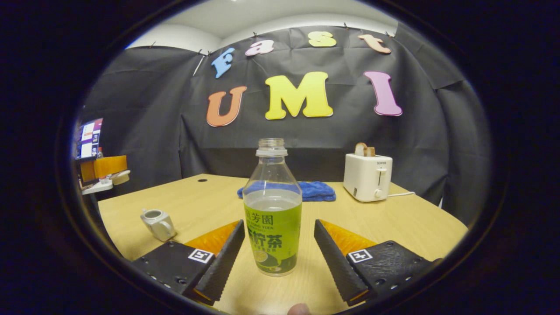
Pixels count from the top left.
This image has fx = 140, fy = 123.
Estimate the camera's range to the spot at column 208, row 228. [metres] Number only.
0.255

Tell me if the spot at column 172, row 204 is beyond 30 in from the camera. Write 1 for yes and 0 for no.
0

